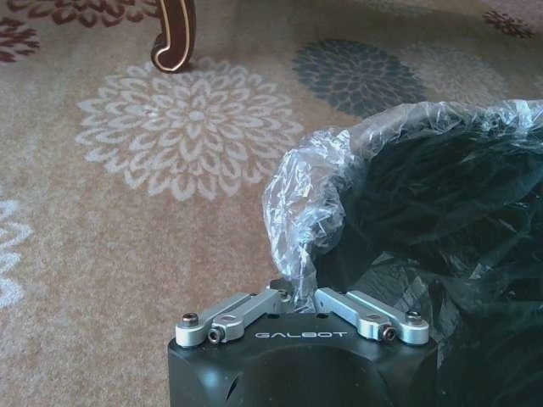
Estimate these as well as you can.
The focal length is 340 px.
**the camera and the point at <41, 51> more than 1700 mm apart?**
No

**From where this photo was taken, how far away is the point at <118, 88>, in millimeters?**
Maybe 720 mm.

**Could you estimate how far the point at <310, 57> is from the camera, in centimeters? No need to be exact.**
Approximately 93 cm.

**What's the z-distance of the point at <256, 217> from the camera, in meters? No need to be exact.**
The depth is 0.59 m.

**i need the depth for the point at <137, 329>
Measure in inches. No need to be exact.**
The depth is 18 in.

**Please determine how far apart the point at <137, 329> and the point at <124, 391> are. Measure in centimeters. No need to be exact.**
7 cm

